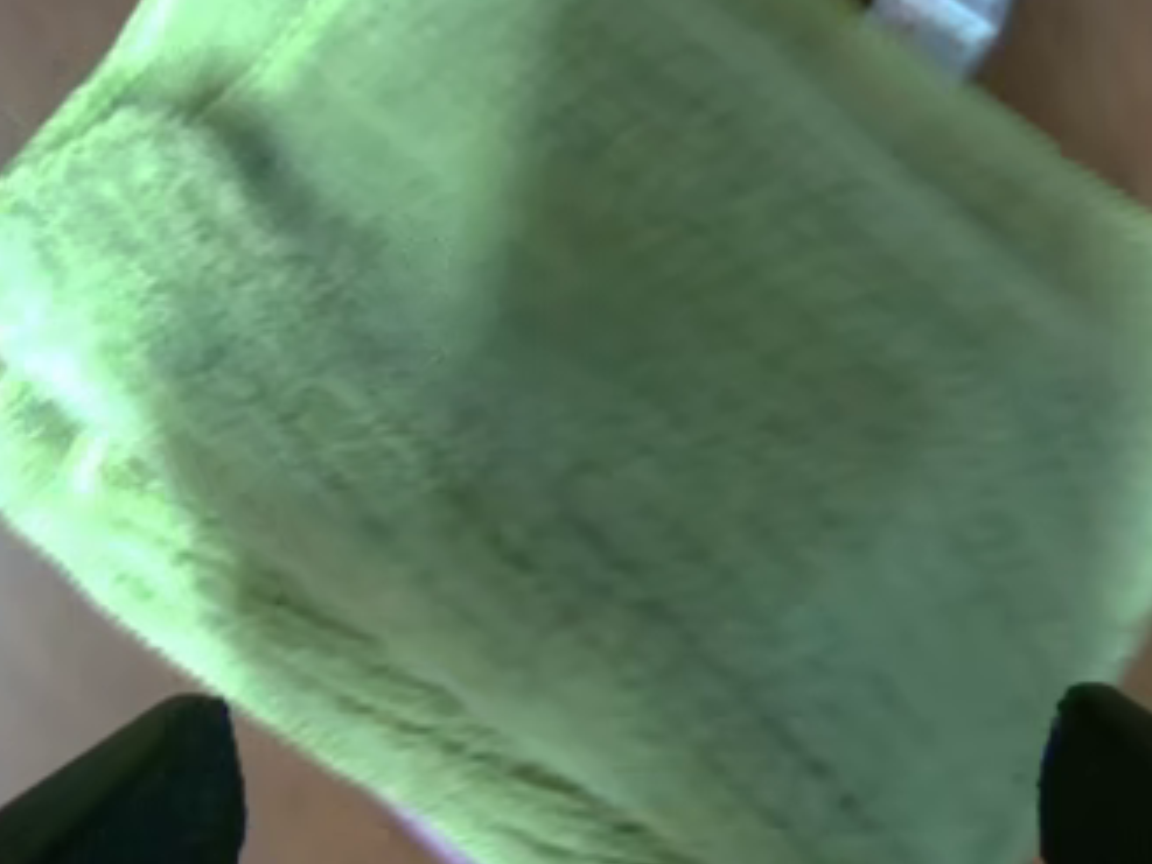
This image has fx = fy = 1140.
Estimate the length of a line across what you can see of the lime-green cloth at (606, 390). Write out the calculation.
Actual size ≈ 15.2 cm
Edge pixels: (310, 750), (895, 40)
Size in the image = √((895 - 310)² + (750 - 40)²) = 920 px
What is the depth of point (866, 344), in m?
0.177
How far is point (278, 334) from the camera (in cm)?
14.9
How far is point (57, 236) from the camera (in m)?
0.145
